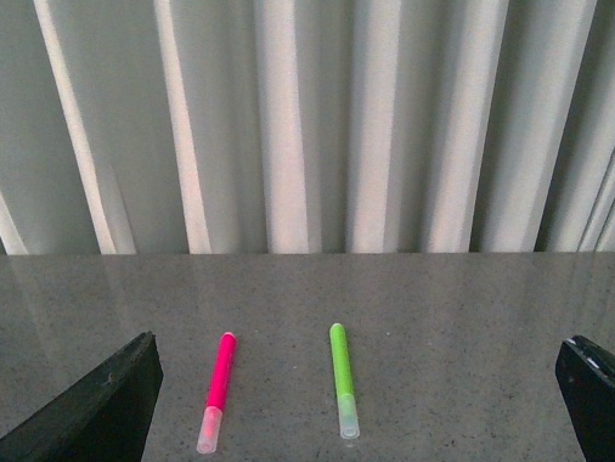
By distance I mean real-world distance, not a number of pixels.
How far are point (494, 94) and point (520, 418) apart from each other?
1.239 ft

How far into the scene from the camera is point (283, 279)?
61.8 cm

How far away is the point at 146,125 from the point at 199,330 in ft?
0.90

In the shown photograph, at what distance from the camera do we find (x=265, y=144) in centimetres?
61.0

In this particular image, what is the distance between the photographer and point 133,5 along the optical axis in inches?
21.56

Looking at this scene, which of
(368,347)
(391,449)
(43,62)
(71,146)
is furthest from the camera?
(71,146)

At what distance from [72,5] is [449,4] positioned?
1.341ft

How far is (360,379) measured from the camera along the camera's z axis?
1.494ft

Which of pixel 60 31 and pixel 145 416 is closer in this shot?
pixel 145 416

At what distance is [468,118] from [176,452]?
461 millimetres

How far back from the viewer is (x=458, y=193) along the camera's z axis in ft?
2.03

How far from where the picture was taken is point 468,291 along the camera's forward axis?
1.921ft

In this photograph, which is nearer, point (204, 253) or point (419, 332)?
point (419, 332)

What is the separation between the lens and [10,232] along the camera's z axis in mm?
657

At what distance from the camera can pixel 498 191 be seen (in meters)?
0.63

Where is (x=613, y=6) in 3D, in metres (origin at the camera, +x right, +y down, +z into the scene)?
(0.332, -0.243, 0.522)

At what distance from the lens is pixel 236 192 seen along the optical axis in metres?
0.66

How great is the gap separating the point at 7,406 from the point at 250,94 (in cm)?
42.4

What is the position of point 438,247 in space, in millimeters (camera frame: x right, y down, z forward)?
(182, 23, 672)

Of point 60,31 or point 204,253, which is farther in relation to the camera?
point 204,253

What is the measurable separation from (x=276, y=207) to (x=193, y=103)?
0.559ft

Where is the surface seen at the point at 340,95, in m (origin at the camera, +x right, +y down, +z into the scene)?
(0.042, -0.168, 0.605)

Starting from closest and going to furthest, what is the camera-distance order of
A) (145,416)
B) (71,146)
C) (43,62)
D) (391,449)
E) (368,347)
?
(145,416), (391,449), (368,347), (43,62), (71,146)
